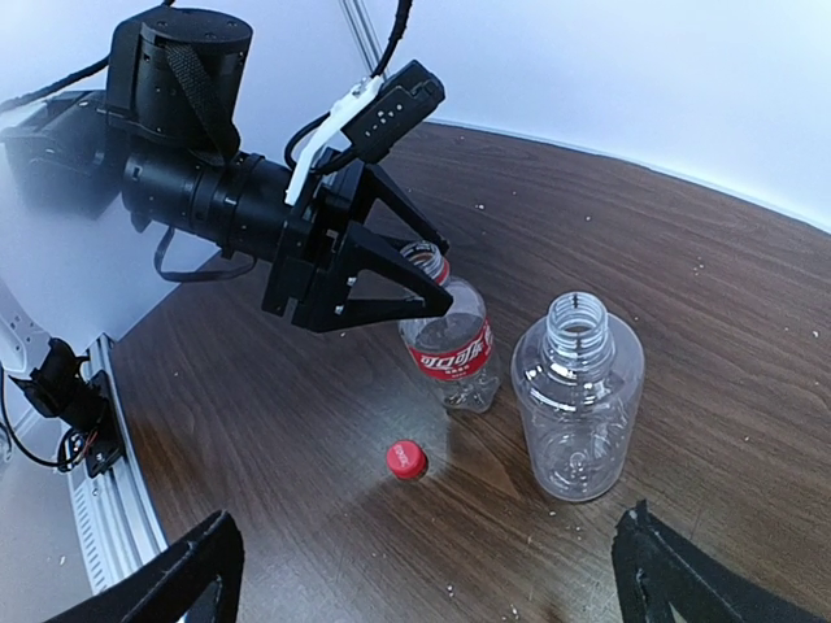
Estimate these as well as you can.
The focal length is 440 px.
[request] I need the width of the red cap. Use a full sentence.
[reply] The estimated width of the red cap is 31mm.
